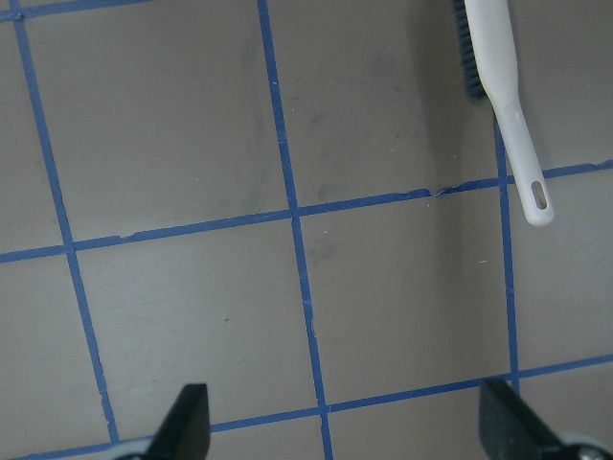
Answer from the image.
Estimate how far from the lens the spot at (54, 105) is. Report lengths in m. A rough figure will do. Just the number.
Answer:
0.48
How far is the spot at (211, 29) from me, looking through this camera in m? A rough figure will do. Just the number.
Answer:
0.47
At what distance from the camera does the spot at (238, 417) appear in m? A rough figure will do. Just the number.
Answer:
0.53
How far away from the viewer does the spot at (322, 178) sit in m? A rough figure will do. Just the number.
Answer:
0.50
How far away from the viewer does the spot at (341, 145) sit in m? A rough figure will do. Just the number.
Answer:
0.49
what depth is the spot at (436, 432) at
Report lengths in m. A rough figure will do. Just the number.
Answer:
0.54
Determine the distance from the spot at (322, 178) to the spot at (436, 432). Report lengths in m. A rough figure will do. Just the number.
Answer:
0.34
